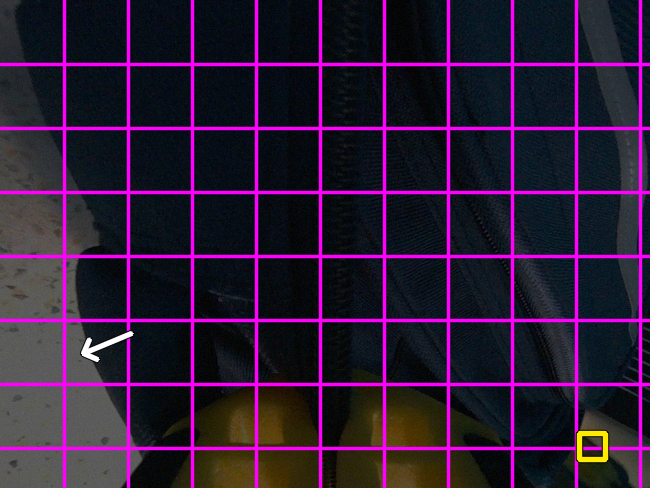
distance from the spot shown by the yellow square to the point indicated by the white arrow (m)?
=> 0.267
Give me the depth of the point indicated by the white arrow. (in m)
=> 0.138
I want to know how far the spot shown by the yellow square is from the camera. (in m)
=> 0.226
